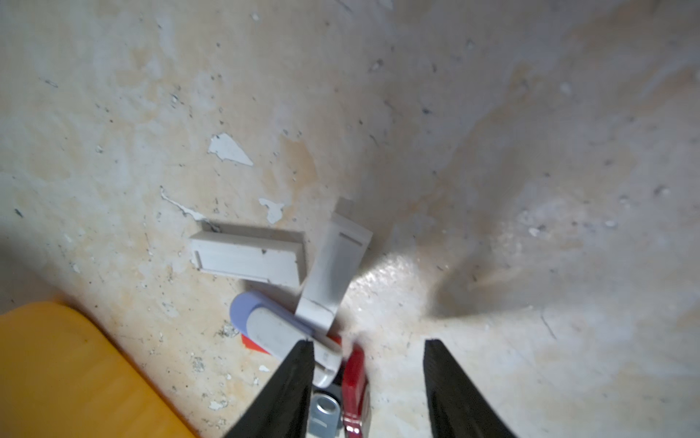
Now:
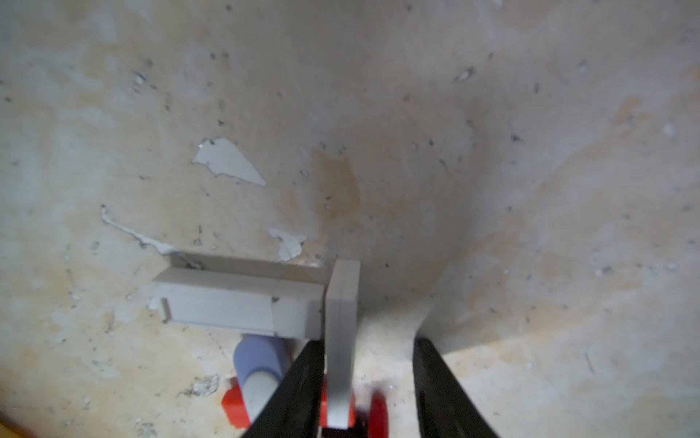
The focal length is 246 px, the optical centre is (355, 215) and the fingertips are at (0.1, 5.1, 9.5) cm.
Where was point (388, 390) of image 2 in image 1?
[365, 343]
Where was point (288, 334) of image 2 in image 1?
[276, 281]
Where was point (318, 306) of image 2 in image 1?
[296, 258]
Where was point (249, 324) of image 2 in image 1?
[250, 272]
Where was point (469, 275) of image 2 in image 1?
[412, 234]
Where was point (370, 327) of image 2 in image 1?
[341, 282]
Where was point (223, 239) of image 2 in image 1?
[231, 208]
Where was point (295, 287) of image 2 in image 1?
[280, 244]
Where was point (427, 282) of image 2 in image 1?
[379, 241]
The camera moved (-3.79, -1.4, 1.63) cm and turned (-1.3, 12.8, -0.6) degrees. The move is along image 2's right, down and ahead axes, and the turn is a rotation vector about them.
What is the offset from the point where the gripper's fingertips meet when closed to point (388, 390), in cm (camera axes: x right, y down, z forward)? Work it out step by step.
Same point in image 1: (365, 343)
Lens distortion: small
Corrected for the turn = (365, 343) rotated by (1.3, -12.8, 0.6) degrees = (308, 338)
Shift in x = 308 − 388 = -80 px
Pixels from centre = 308 − 355 = -47 px
Depth = (focal length × move right − pixels from centre × move ahead) / shift = (246 × (-3.79) − (-47) × 1.63) / (-80) = (-932.34 − (-76.61)) / (-80) = -855.73 / (-80) = 10.7 cm
Right of the camera ≈ 1.4 cm
Down from the camera ≈ 7.1 cm
From the fingertips = (right, down, depth) − fingertips = (1.4, 7.1, 10.7) − (0.1, 5.1, 9.5) = (1.3, 2.0, 1.2) cm
Between the fingers? no
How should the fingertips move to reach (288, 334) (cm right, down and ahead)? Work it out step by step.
Same point in image 1: (276, 281)
Lens distortion: small
Corrected for the turn = (276, 281) rotated by (1.3, -12.8, 0.6) degrees = (209, 280)
Shift in x = 209 − 288 = -79 px
Pixels from centre = 209 − 355 = -146 px
Depth = (focal length × move right − pixels from centre × move ahead) / shift = (246 × (-3.79) − (-146) × 1.63) / (-79) = (-932.34 − (-237.98)) / (-79) = -694.36 / (-79) = 8.8 cm
Right of the camera ≈ -2.4 cm
Down from the camera ≈ 4.0 cm
From the fingertips = (right, down, depth) − fingertips = (-2.4, 4.0, 8.8) − (0.1, 5.1, 9.5) = (-2.5, -1.1, -0.7) cm
Between the fingers? maybe
